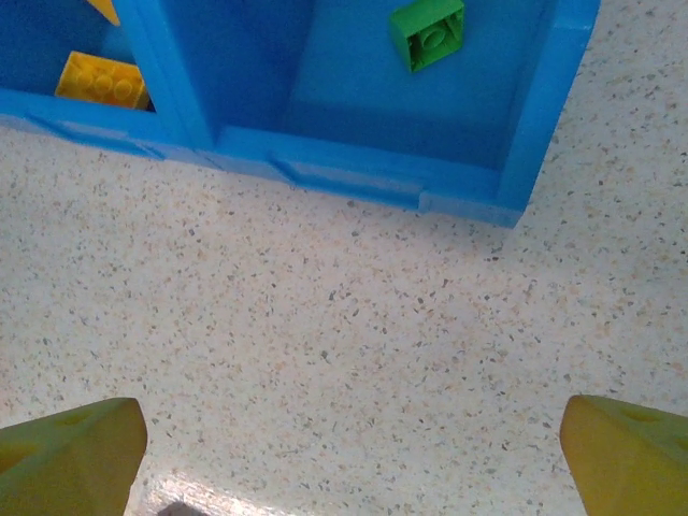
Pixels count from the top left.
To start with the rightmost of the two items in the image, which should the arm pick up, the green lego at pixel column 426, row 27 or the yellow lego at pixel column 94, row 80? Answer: the green lego
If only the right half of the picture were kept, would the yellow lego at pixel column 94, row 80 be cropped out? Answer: yes
